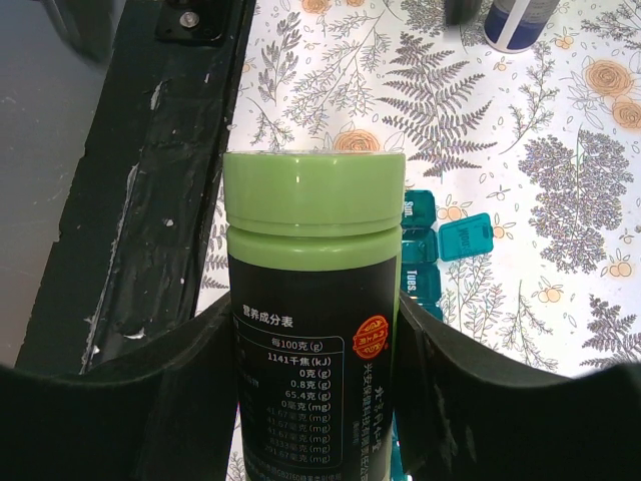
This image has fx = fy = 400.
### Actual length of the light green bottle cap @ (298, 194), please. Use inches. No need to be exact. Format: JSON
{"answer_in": 2}

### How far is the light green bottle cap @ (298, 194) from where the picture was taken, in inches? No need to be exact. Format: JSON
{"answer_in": 3}

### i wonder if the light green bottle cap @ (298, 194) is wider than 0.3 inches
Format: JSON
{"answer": true}

